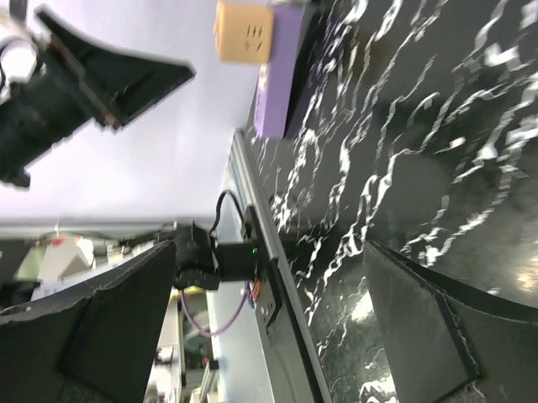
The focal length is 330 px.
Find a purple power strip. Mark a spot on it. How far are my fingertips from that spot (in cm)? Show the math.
Where the fingertips would meet: at (268, 248), depth: about 14.9 cm
Purple power strip: at (273, 90), depth: about 40.4 cm
Ahead = object depth - fingertip depth = 40.4 - 14.9 = 25.5 cm
Right of the fingertips: about 0.3 cm
Down from the fingertips: about -16.1 cm
Distance = sqrt(ahead^2 + right^2 + down^2) = sqrt(25.5^2 + 0.3^2 + (-16.1)^2) = 30.2 cm
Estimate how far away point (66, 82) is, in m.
0.281
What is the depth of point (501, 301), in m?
0.079
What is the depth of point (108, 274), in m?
0.101
